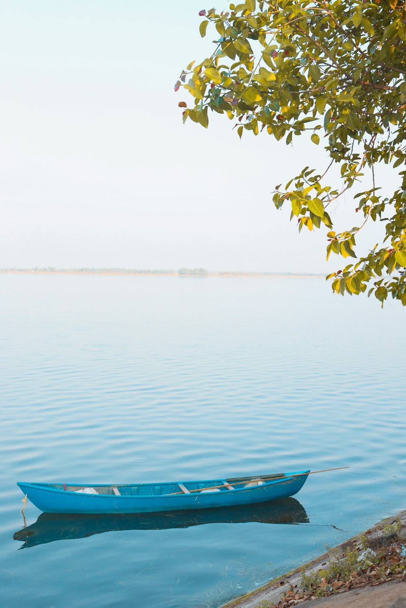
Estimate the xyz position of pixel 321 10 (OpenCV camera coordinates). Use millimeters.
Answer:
(1486, -3689, 6797)

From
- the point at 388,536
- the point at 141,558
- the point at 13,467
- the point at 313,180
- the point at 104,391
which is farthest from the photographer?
the point at 104,391

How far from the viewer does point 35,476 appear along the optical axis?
1650 centimetres

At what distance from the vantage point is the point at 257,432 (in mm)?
21031

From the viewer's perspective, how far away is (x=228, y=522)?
14.2 metres

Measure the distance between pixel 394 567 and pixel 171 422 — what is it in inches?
576

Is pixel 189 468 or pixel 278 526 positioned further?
pixel 189 468

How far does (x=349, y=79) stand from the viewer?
7445 millimetres

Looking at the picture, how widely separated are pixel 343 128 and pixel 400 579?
675 cm

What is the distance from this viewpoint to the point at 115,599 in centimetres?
1069

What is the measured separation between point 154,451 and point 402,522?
30.4ft

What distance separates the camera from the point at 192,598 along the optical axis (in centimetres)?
1070

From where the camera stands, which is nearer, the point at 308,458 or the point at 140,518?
the point at 140,518

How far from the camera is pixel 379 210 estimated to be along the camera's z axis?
832 cm

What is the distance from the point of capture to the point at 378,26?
812 centimetres

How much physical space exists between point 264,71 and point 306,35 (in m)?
1.09

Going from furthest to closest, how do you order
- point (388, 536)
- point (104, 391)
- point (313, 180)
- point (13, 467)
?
1. point (104, 391)
2. point (13, 467)
3. point (388, 536)
4. point (313, 180)

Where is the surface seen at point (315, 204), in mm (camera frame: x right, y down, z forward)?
(1303, -1157, 6258)

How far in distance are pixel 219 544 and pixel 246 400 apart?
43.0 feet

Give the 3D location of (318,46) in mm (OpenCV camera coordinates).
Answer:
(1491, -3337, 7012)

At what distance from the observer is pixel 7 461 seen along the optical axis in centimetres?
1759

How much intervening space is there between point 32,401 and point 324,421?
1326 cm
